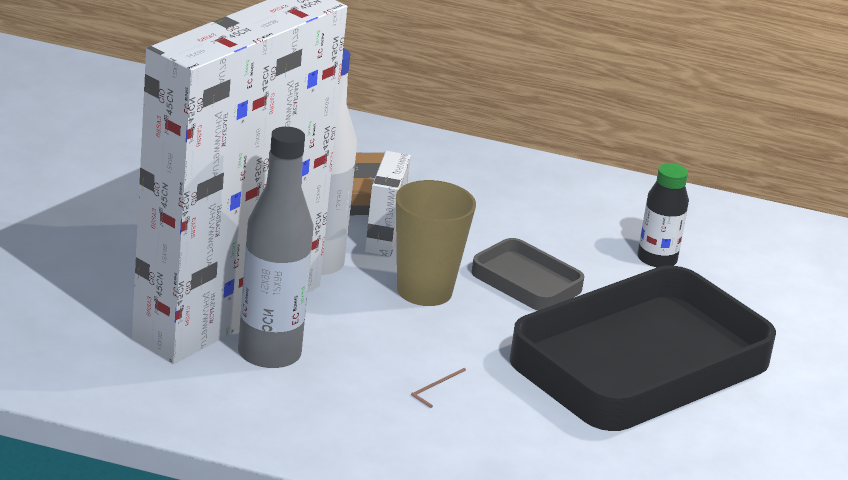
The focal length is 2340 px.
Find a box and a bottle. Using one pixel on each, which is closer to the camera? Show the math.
Box: pixel (226, 159), depth ≈ 210.0 cm
Bottle: pixel (664, 217), depth ≈ 237.5 cm
Comparison: 210.0 < 237.5
Closer: box
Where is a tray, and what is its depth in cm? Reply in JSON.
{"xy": [527, 273], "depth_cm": 236.2}
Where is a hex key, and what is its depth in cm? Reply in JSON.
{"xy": [433, 384], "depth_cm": 217.6}
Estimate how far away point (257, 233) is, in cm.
211.0
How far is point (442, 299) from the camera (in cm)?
229.7
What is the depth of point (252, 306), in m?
2.15
